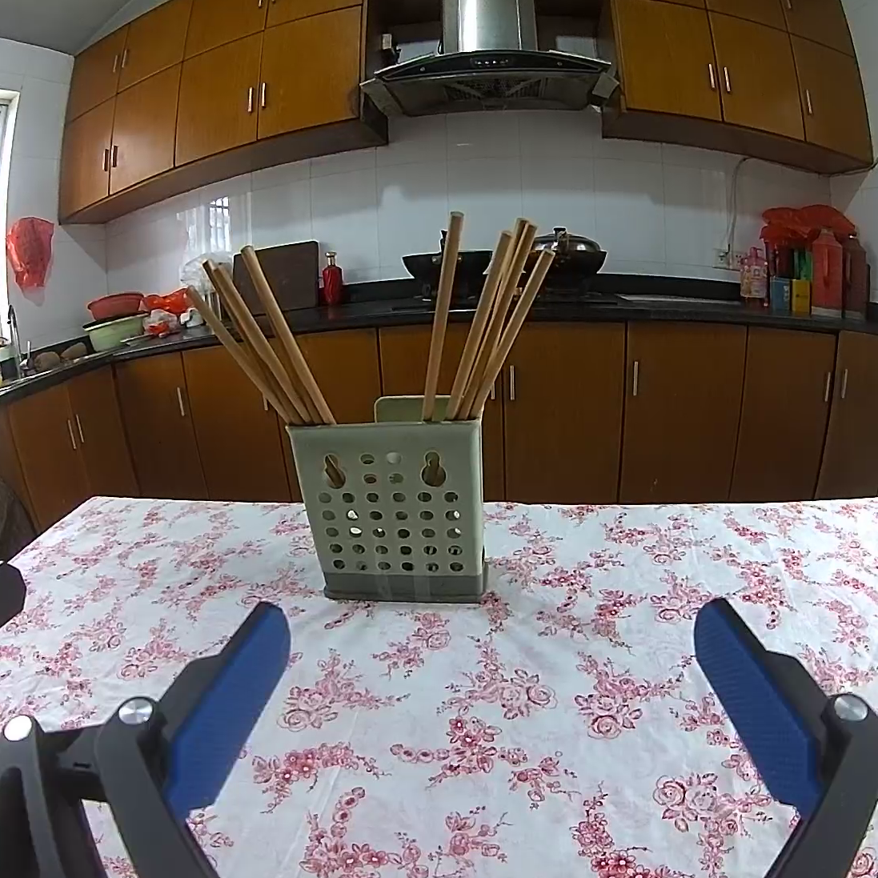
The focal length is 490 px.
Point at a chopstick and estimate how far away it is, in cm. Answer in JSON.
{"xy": [310, 387], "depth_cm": 28.7}
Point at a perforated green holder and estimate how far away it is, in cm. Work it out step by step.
Location: (399, 535)
Edges: (382, 397), (389, 599)
Size in pixels = √((389 - 382)² + (599 - 397)²) = 202 px
Actual size ≈ 15.1 cm
Depth = focal length × actual size / size in pixels = 490 × 15.1 / 202 = 36.6 cm
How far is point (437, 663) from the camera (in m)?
0.294
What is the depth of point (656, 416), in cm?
147.3
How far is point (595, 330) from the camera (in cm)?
138.2
